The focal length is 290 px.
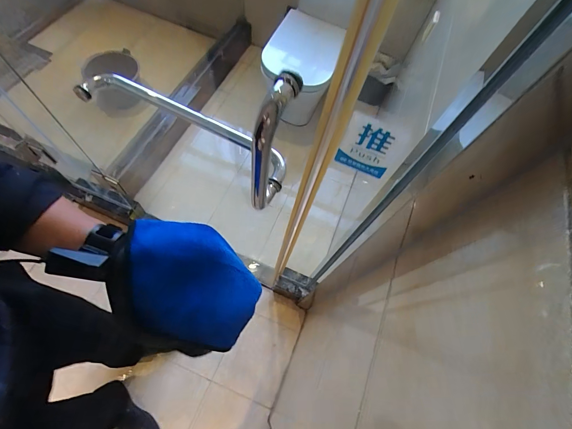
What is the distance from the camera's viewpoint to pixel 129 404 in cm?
101.5

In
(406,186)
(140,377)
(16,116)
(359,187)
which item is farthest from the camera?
(359,187)

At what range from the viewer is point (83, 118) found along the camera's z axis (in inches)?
59.56

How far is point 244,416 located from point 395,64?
5.751 ft

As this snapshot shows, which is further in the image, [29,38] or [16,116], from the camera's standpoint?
[29,38]

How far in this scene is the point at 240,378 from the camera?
1.14 metres

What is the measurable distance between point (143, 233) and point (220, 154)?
1194 mm

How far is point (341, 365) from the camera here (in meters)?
1.15

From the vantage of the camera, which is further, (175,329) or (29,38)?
(29,38)

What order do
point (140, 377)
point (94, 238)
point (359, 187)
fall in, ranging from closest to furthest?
point (94, 238), point (140, 377), point (359, 187)

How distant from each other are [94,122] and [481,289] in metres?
1.78

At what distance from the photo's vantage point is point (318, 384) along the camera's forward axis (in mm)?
1130

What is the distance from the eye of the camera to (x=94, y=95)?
58.60 inches

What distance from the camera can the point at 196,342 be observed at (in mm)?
410

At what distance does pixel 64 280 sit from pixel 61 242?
0.31m

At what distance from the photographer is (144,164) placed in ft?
4.58

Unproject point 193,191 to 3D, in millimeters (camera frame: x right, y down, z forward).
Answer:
(-490, -123, 1540)

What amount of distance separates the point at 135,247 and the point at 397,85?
1.53 meters

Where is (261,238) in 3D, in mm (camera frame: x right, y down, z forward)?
(-131, 128, 1553)

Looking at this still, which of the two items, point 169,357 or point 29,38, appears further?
point 29,38

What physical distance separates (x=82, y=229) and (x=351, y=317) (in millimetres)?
1041

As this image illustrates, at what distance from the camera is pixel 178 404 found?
3.481 feet

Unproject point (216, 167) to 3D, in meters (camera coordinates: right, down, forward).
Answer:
(-0.374, -0.253, 1.556)
